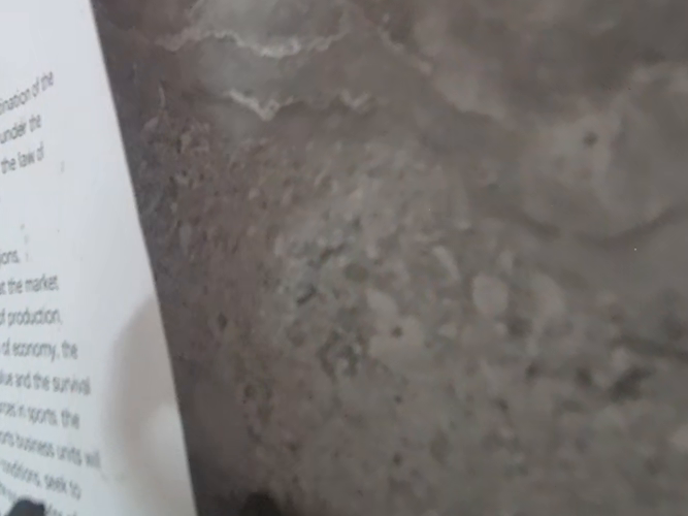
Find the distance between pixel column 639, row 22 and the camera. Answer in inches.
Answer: 2.8 in
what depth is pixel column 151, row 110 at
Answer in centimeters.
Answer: 10.7 cm
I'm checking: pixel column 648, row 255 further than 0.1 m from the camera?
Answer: nope
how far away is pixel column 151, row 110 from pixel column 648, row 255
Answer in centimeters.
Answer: 6.9 cm
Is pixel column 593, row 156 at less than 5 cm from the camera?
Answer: nope
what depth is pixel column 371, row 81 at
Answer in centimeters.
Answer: 8.6 cm
